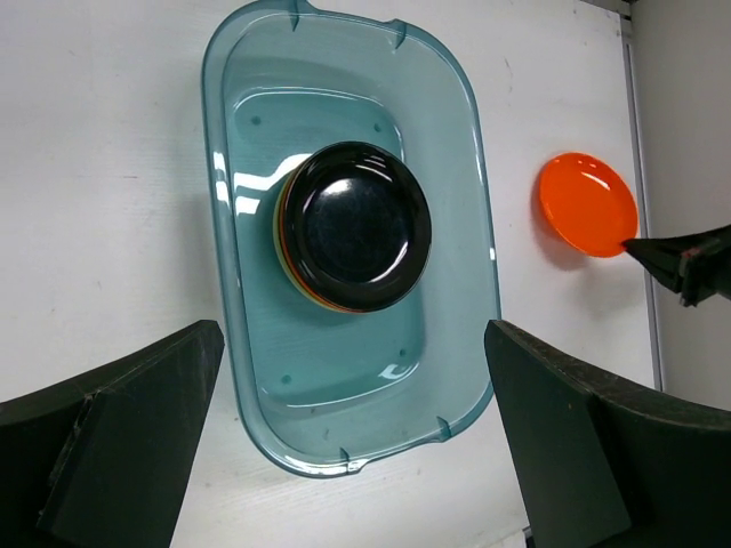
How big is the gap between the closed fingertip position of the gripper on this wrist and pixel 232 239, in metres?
0.18

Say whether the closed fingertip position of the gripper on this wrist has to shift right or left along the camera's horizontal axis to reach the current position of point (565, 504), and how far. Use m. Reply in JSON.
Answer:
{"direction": "right", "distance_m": 0.047}

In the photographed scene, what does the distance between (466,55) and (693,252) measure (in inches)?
13.29

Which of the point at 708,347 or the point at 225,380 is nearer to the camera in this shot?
the point at 225,380

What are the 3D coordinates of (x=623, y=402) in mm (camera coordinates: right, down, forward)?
(45, 22, 78)

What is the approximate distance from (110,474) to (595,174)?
2.174ft

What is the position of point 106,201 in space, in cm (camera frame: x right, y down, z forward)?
(-20.0, -6.0, 33.9)

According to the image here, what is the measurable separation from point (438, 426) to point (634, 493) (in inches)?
13.06

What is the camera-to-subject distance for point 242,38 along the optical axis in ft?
1.05

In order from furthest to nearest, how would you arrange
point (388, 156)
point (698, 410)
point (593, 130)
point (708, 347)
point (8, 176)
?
point (708, 347), point (593, 130), point (388, 156), point (8, 176), point (698, 410)

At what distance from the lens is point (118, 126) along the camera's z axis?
344mm

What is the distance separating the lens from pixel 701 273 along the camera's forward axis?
1.606 feet

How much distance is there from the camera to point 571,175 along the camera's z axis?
23.48 inches

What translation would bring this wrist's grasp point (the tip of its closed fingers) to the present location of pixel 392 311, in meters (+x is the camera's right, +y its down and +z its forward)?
(0.030, 0.015, 0.310)

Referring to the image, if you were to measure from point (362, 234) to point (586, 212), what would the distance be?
0.36m

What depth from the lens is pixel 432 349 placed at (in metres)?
0.48

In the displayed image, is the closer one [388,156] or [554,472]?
[554,472]

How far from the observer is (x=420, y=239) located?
41.5cm

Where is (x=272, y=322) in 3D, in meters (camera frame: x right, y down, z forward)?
(-0.086, 0.037, 0.398)

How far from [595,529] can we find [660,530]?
1.7cm

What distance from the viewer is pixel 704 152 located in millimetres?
668

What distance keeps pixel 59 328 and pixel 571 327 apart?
22.43 inches

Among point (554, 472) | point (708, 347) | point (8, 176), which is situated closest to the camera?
point (554, 472)

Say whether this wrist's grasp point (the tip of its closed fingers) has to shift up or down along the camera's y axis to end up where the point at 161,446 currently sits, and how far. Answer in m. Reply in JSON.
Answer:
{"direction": "down", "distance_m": 0.024}

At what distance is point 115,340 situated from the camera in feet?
1.11

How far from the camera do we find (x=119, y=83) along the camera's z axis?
345 millimetres
